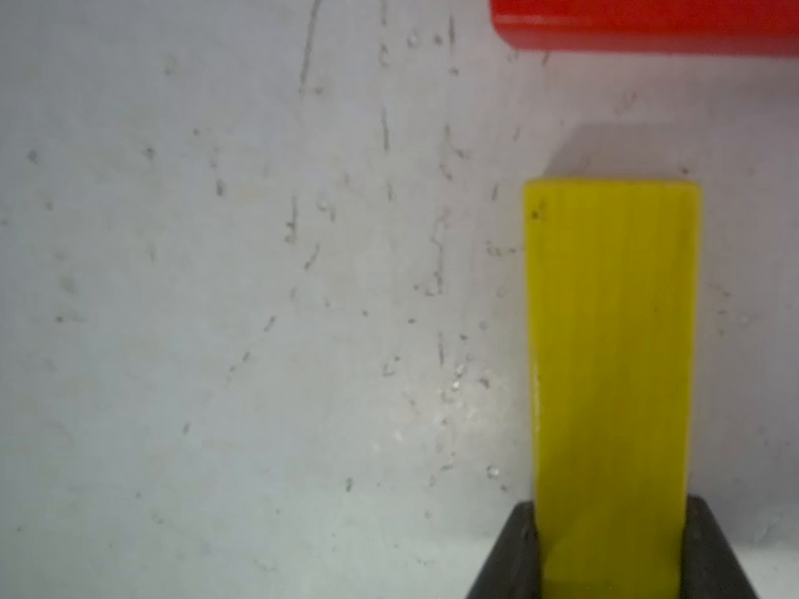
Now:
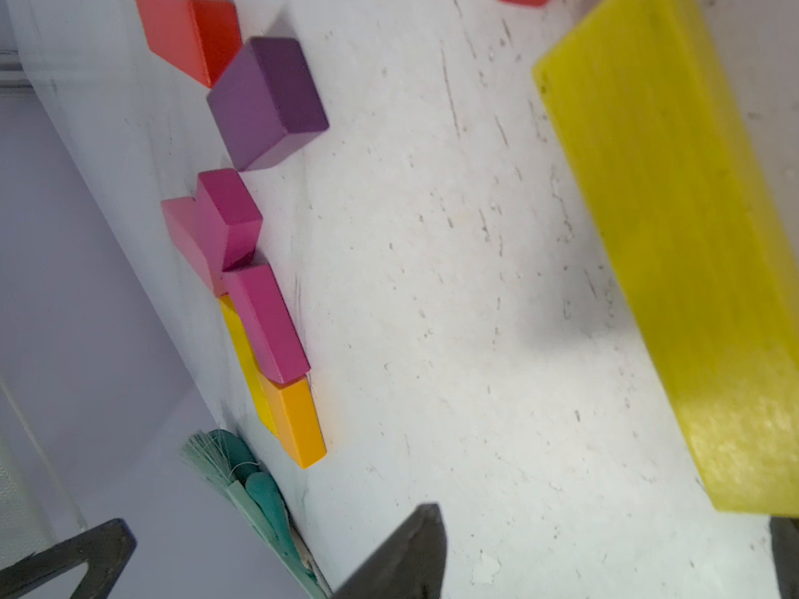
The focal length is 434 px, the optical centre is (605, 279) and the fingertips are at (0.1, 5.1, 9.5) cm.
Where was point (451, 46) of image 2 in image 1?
out of view
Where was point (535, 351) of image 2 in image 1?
[309, 396]
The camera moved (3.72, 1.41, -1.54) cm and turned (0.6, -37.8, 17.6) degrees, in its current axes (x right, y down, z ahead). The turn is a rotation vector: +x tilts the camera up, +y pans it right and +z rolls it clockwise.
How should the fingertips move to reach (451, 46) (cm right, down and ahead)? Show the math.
Same point in image 1: out of view, so can't triangulate
Depth by eye ≈ 10.9 cm
Right of the camera ≈ -3.9 cm
Down from the camera ≈ -5.5 cm
Offset = (right, down, depth) - fingertips = (-3.9, -5.5, 10.9) - (0.1, 5.1, 9.5) = (-4.0, -10.6, 1.4) cm
Is that point where the fingertips would close? no
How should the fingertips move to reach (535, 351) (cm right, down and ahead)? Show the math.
Same point in image 1: (309, 396)
Lens distortion: small
Without the rotation = (309, 396) rotated by (-0.6, 37.8, -17.6) degrees = (668, 414)
Parallax in x = 668 - 535 = 133 px
Pixels from centre = 668 - 605 = 63 px
Depth = (focal length · move right - pixels from centre · move ahead) / parallax = (434 · 3.72 - 63 · (-1.54)) / 133 = (1614.48 - (-97.02)) / 133 = 1711.5 / 133 = 12.9 cm
Right of the camera = (x - centre x) · depth / focal length = (535 - 605) · 12.9 / 434 = -2.1 cm
Down from the camera = (y - centre y) · depth / focal length = (351 - 279) · 12.9 / 434 = 2.1 cm
Offset = (right, down, depth) - fingertips = (-2.1, 2.1, 12.9) - (0.1, 5.1, 9.5) = (-2.2, -3.0, 3.4) cm
Is that point where the fingertips would close? no
